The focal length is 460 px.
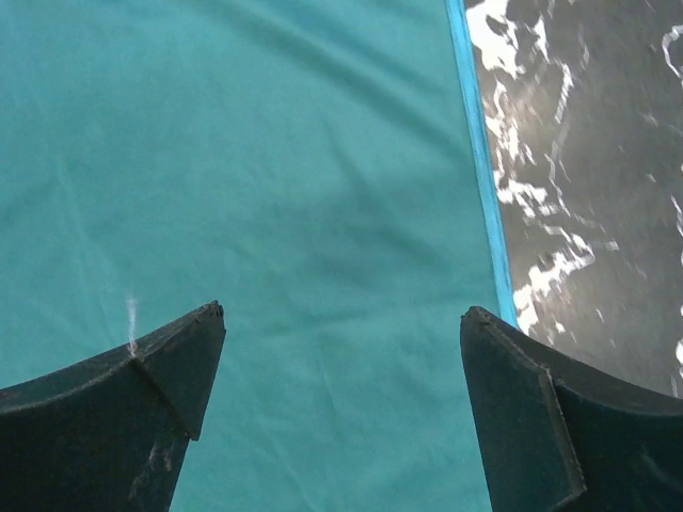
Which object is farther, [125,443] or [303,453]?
[303,453]

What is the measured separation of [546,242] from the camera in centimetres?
24.4

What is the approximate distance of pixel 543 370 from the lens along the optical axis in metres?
0.087

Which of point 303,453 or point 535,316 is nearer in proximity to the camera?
point 535,316

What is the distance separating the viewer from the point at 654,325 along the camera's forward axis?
0.243 meters

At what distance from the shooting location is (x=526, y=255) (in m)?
0.247

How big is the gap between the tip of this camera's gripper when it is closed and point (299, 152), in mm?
133

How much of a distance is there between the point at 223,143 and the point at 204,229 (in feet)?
0.166

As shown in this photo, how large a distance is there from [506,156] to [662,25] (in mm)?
96

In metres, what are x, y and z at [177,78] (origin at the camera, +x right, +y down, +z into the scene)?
(-0.090, -0.098, 0.260)

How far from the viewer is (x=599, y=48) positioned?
8.85 inches

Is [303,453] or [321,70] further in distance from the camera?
[303,453]

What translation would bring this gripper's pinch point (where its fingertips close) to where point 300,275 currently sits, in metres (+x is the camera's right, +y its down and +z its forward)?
(-0.022, -0.008, 0.119)

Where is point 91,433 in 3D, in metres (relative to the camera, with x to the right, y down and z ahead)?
(-0.041, 0.029, 0.076)

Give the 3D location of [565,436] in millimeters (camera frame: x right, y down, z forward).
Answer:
(36, 29, 71)

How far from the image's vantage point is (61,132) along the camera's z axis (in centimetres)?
27.5

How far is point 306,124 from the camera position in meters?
0.253

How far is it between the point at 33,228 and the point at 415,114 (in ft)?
0.783

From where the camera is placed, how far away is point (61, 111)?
0.273 metres

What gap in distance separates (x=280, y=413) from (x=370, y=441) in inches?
2.29

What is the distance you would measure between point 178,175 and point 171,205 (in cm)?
1.8

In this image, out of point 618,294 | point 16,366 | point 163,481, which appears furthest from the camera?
point 16,366

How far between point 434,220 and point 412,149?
0.040 metres

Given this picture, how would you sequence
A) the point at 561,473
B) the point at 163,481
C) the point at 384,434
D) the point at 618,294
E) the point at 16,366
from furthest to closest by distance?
1. the point at 16,366
2. the point at 384,434
3. the point at 618,294
4. the point at 163,481
5. the point at 561,473

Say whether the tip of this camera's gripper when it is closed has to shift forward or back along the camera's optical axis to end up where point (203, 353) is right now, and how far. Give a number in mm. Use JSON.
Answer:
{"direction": "back", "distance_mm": 19}

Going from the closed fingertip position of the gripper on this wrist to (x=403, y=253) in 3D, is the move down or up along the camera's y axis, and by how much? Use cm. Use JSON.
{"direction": "up", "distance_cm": 2.1}

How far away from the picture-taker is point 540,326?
253 mm
